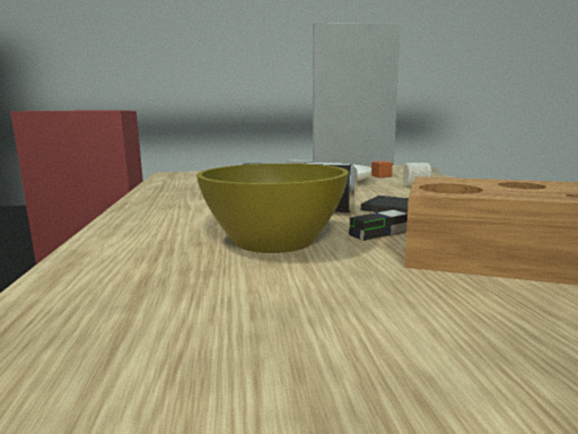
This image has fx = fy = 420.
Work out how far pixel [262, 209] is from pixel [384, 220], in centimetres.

12

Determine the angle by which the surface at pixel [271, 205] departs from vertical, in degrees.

19

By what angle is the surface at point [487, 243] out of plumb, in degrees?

0

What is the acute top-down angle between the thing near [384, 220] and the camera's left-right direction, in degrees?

31

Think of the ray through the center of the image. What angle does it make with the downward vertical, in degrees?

76

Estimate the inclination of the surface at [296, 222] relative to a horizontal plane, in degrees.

63

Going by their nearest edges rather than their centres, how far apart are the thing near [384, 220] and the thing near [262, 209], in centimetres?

2

